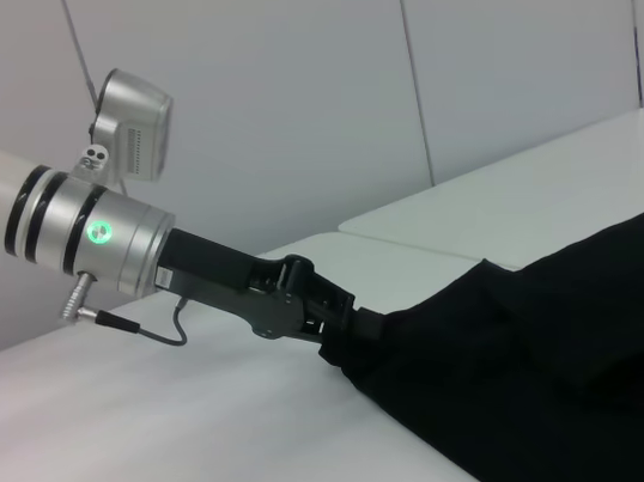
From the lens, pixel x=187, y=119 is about 0.832 m away.
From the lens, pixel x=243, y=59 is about 0.849 m away.
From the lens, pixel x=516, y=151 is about 1.056 m away.
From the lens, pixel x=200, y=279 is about 0.438 m away.
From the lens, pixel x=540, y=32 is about 1.037 m away.
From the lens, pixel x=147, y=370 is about 0.598 m away.
